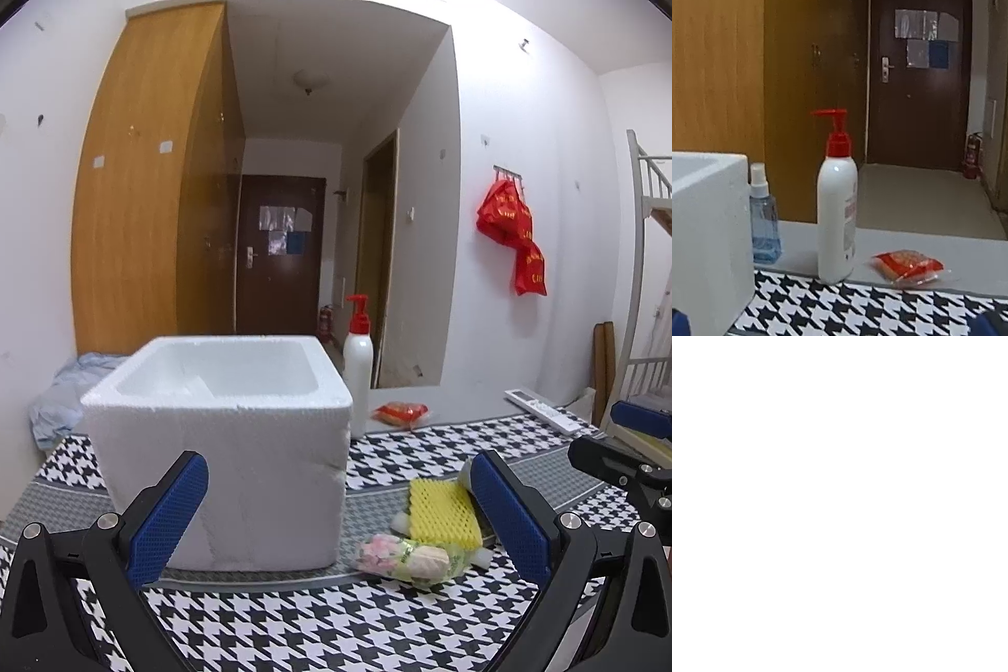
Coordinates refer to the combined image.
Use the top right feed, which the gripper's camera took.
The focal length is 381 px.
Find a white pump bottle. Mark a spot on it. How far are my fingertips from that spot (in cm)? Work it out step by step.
Where the fingertips would meet: at (831, 312), depth ≈ 12.9 cm
White pump bottle: at (838, 214), depth ≈ 41.5 cm
Ahead = object depth - fingertip depth = 41.5 - 12.9 = 28.6 cm
Right of the fingertips ≈ 1.0 cm
Down from the fingertips ≈ -2.9 cm
Distance = √(ahead² + right² + down²) = √(28.6² + 1.0² + (-2.9)²) = 28.8 cm
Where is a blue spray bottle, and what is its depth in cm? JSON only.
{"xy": [763, 224], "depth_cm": 47.7}
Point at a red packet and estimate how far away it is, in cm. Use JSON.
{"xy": [909, 267], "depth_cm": 43.5}
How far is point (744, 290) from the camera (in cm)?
38.4
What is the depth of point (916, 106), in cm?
367.3
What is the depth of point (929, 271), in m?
0.432
